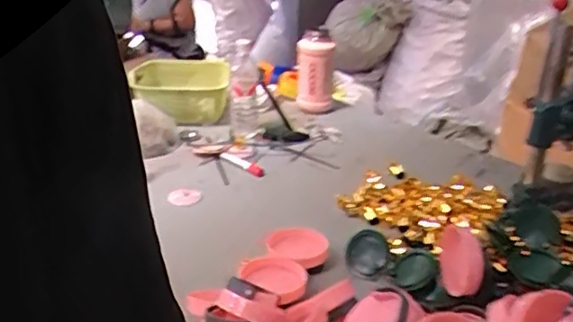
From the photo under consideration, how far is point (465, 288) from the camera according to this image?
893mm

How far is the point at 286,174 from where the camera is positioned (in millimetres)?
1358

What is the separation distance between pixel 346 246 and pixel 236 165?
386 mm

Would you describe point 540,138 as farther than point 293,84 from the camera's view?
No

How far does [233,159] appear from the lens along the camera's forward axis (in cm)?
133.1

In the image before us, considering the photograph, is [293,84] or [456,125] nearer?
[293,84]

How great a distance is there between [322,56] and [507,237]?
78.0 centimetres

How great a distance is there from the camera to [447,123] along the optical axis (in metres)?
1.96

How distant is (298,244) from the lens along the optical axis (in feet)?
3.34

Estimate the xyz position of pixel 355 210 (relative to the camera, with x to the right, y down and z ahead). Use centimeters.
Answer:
(13.5, 9.8, 116.5)

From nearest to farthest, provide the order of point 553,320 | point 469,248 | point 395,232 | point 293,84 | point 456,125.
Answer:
point 553,320
point 469,248
point 395,232
point 293,84
point 456,125

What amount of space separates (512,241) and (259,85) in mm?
775

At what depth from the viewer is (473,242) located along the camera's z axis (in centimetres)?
86.4

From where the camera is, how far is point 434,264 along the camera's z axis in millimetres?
915

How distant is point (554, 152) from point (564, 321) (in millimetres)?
837

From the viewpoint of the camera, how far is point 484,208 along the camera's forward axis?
3.869 feet

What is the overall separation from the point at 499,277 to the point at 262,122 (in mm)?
802

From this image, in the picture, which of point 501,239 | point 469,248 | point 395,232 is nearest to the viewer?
point 469,248

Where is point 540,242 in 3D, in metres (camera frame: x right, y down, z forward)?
(0.432, 0.139, 1.014)

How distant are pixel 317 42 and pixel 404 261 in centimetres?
78.5

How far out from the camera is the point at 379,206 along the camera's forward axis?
1147mm

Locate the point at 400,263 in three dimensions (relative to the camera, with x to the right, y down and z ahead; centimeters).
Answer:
(18.5, 16.7, 96.4)

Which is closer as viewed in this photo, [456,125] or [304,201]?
[304,201]
